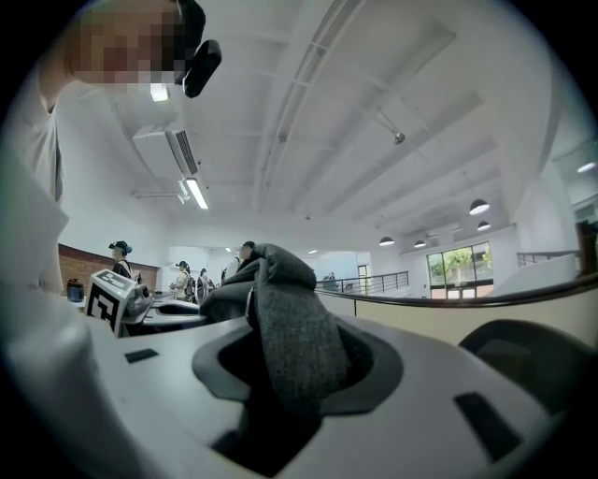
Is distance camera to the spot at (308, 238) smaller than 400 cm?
No.

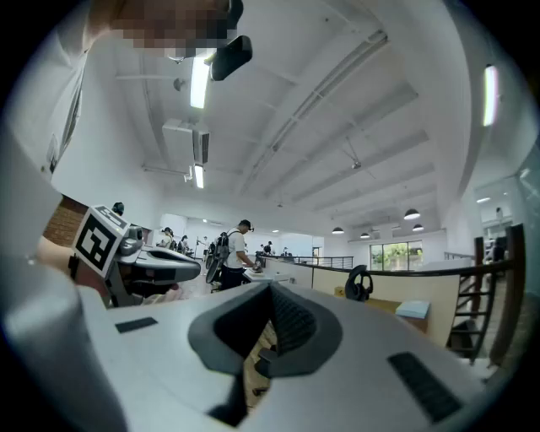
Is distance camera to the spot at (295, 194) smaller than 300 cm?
No.

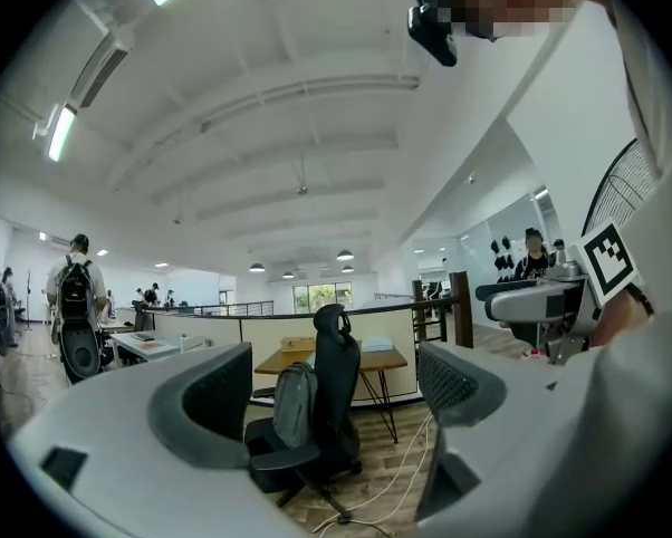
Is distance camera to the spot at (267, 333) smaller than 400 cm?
Yes.

